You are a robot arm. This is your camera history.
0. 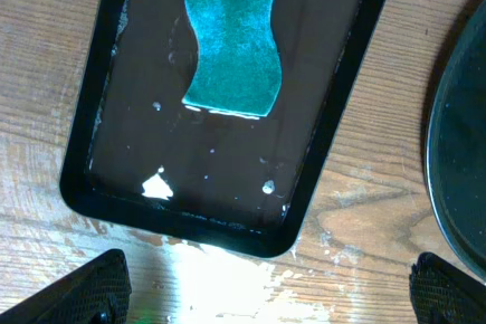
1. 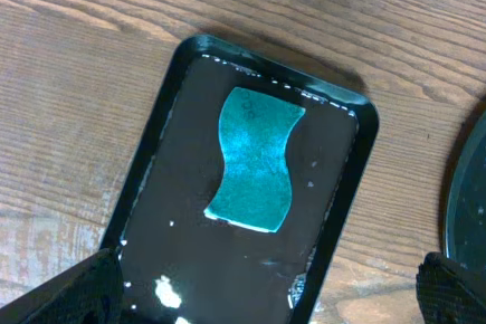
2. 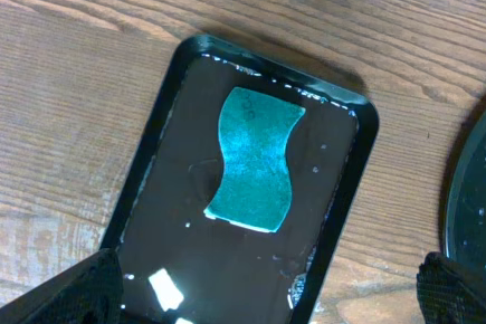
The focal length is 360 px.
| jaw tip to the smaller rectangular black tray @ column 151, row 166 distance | 0.258 meters. |
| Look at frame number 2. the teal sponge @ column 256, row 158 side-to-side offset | Left 0.012 meters. |
